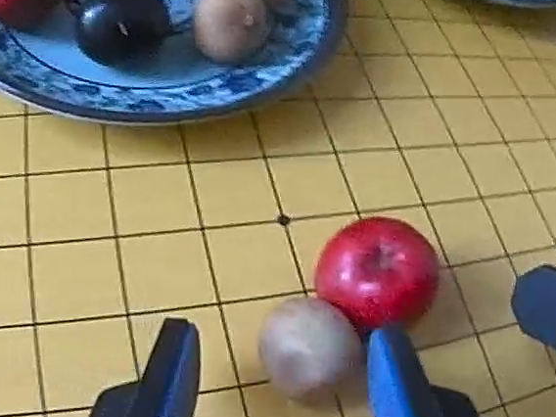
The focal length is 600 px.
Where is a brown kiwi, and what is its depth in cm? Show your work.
Position in the image: (310, 348)
Opposite edges: (270, 313), (344, 387)
Size in pixels = sqrt((344 - 270)^2 + (387 - 313)^2) = 105 px
Real size ≈ 2.4 cm
Depth = focal length * real size / size in pixels = 600 * 2.4 / 105 = 13.7 cm
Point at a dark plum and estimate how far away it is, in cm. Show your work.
Position in the image: (121, 21)
Opposite edges: (76, 39), (165, 3)
Size in pixels = sqrt((165 - 76)^2 + (39 - 3)^2) = 96 px
Real size ≈ 2.9 cm
Depth = focal length * real size / size in pixels = 600 * 2.9 / 96 = 18.1 cm
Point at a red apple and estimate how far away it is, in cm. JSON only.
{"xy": [379, 272], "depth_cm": 13.7}
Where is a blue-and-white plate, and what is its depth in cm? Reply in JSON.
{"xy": [139, 94], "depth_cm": 17.8}
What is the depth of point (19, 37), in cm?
18.1
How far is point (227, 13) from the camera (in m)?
0.180
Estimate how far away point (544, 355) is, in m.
0.166
